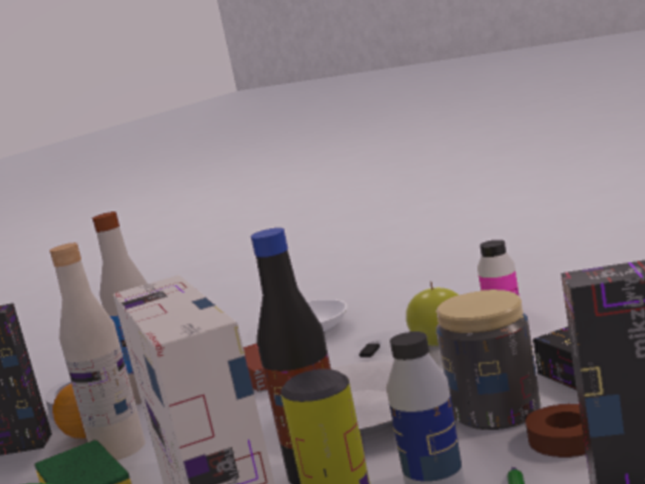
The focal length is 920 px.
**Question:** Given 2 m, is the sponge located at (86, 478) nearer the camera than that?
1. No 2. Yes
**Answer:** 2

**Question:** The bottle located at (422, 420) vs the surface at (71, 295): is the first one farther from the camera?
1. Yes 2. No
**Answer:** 2

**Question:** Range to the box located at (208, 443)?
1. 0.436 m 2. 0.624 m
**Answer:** 2

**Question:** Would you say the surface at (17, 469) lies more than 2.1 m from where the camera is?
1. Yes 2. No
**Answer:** 2

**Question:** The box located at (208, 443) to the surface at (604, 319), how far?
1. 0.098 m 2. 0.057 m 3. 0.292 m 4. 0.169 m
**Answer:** 3

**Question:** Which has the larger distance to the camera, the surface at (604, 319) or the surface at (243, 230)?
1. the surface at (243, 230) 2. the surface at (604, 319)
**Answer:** 1

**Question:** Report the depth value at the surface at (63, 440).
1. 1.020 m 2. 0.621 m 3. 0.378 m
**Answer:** 1

